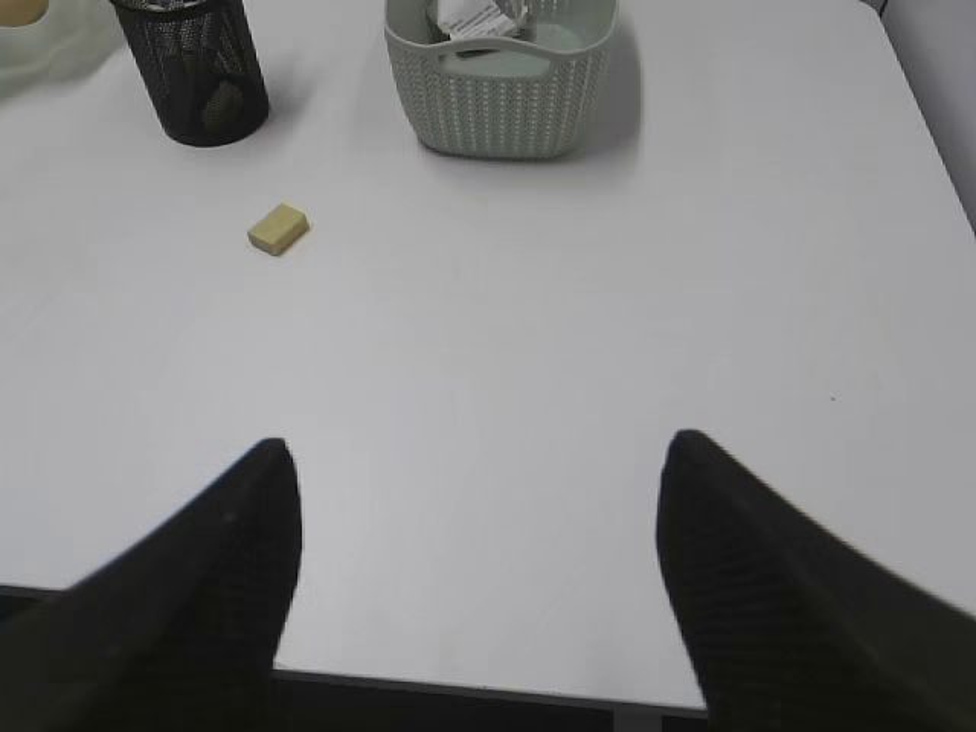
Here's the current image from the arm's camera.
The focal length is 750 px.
1. Approach-axis distance from fingertips to the basket at (520,99), please. [centimetres] Tell me briefly.
39.2 cm forward.
2. Check the wrist cam and decide if the hand goes up or down to aim at the basket at (520,99). Tell me briefly.
Up, in the image.
3. Side offset from my fingertips to the basket at (520,99)? [centimetres] Tell me briefly.
Close to 3.1 cm right.
